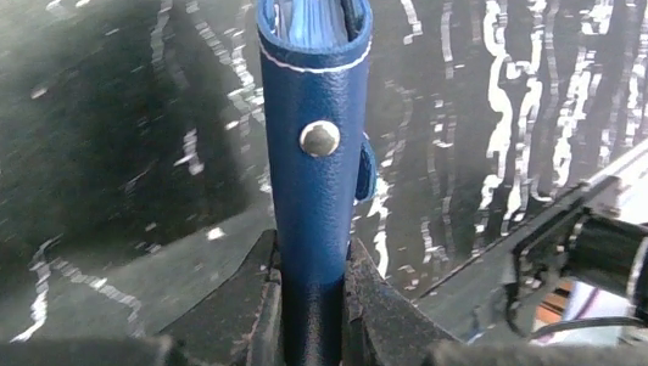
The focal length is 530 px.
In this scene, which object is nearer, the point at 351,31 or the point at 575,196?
the point at 351,31

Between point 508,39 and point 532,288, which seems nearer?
point 508,39

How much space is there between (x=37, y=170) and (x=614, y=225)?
1.437 ft

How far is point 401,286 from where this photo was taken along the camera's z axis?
306mm

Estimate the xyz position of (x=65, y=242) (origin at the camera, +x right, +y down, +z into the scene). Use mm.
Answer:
(-82, 19, 165)

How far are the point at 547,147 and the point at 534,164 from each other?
0.90 inches

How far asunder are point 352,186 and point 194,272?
121 mm

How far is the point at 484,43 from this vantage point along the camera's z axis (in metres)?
0.30

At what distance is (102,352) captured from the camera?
0.107 feet

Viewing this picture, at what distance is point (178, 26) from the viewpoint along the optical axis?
0.17 m

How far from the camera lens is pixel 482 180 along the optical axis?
342 mm

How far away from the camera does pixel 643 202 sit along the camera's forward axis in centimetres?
62.2

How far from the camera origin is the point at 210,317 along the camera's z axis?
87 mm

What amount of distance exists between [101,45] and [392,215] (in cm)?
17.3

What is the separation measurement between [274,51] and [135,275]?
0.13 meters

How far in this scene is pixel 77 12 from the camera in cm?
15.2

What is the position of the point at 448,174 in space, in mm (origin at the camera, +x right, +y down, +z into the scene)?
(74, -5, 312)

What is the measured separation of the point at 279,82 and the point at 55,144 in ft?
0.34

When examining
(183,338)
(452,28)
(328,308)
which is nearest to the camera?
(183,338)

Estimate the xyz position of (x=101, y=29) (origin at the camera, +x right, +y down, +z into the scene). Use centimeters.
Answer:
(-6.7, -4.6, 15.7)

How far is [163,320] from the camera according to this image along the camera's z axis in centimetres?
19.8

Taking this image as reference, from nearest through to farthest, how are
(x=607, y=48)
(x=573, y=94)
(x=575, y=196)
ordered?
(x=573, y=94), (x=607, y=48), (x=575, y=196)
